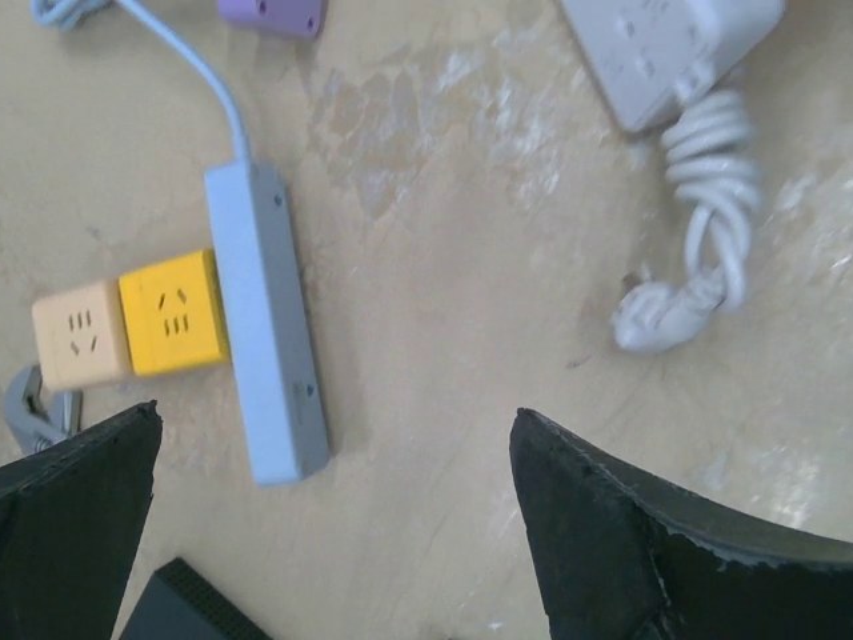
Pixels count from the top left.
> If sunlight bounced off a mirror at the white power strip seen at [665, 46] and landed on the plug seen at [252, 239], which way in the frame would the reflected light travel, right or left?
left
> Which direction, left or right, do you sweep the white power strip to get it closer to the gripper, as the camera sees it?
left
> Should a centred tool travel towards or away from the right side of the frame to grab the yellow block seen at [171, 292]?
away from
